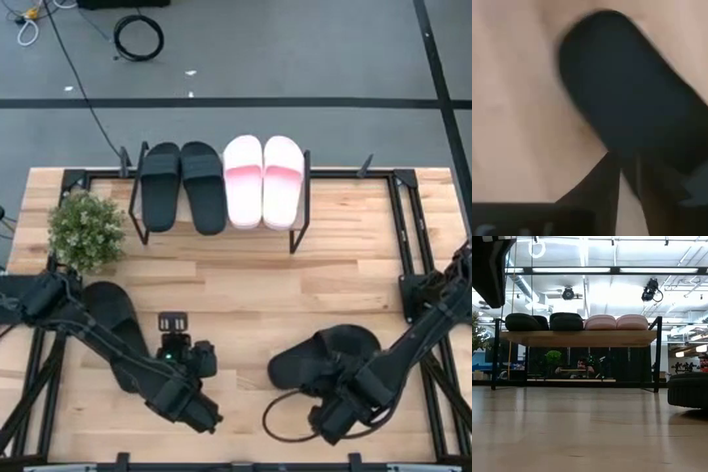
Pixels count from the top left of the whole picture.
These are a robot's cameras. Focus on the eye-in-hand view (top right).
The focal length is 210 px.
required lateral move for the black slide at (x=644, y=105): Right
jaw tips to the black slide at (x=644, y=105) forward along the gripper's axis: 77 millimeters
